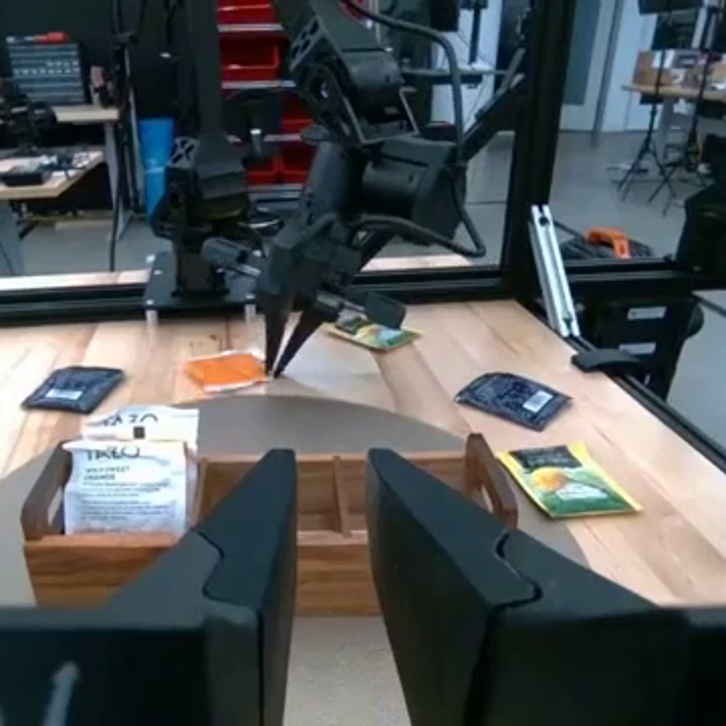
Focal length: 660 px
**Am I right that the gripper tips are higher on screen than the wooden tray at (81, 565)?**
Yes

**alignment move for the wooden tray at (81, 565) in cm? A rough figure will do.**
Left: 11 cm; down: 15 cm

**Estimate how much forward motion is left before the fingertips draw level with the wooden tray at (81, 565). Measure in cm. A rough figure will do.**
17 cm

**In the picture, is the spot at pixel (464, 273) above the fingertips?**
Yes

